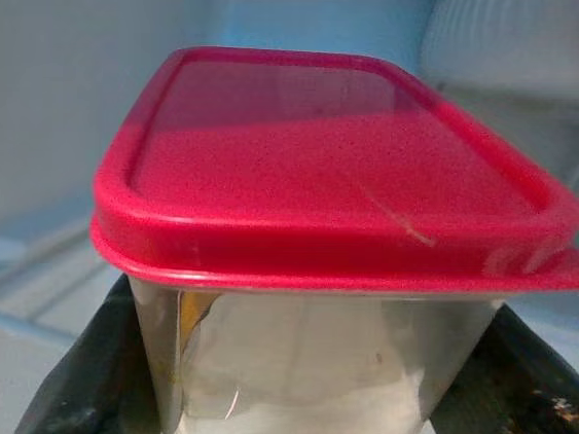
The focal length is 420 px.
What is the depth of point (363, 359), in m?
0.065
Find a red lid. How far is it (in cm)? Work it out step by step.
Pixel: (264, 170)
Opposite edges: (102, 165), (550, 176)
Apparent size = √((550 - 102)² + (176 - 165)²) = 448 px
Real size ≈ 6.5 cm
Depth = focal length × real size / apparent size = 420 × 6.5 / 448 = 6.1 cm
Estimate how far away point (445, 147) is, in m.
0.069
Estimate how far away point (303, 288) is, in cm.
5.3
